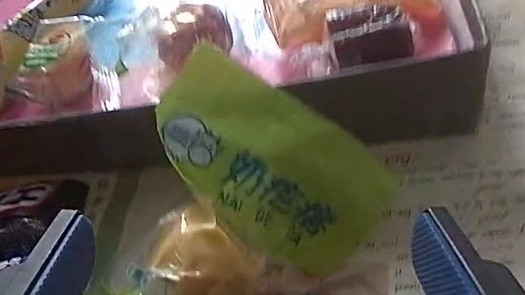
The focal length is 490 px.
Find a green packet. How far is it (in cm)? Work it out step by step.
Pixel: (286, 179)
Endpoints: (160, 100), (368, 235)
Apparent span = √((368 - 160)² + (235 - 100)²) = 248 px
Real span ≈ 7.7 cm
Distance = focal length × real span / apparent span = 490 × 7.7 / 248 = 15.2 cm
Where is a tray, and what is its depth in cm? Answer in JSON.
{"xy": [415, 96], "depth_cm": 15.4}
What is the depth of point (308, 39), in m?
0.184
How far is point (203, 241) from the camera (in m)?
0.128
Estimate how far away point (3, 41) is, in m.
0.224
